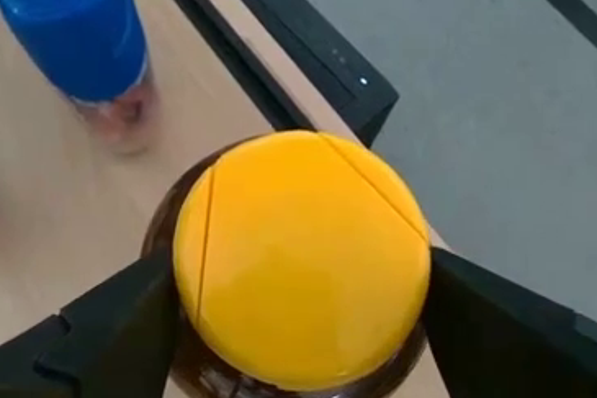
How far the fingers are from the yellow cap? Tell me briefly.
Close to 1.7 centimetres.
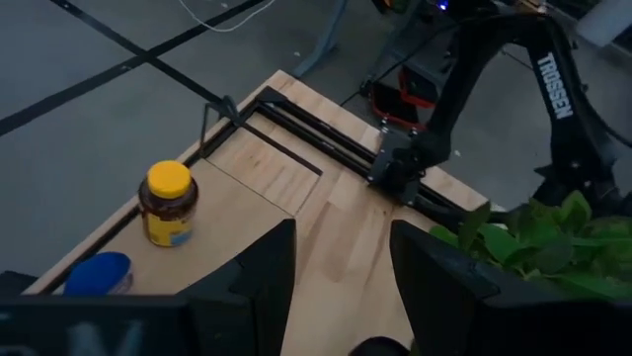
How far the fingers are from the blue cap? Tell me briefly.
Close to 34.4 centimetres.
